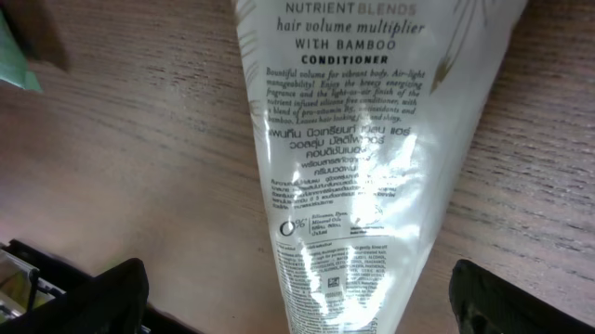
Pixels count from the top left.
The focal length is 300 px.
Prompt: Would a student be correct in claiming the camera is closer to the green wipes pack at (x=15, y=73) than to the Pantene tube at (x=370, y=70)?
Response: No.

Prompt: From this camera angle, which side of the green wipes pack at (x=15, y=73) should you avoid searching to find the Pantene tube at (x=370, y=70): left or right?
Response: Left.

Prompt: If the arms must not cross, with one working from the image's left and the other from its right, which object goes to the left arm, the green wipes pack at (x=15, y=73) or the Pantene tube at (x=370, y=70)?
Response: The green wipes pack.

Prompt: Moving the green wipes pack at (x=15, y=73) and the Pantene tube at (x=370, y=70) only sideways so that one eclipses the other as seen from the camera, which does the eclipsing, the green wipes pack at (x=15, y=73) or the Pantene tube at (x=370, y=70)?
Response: The Pantene tube.

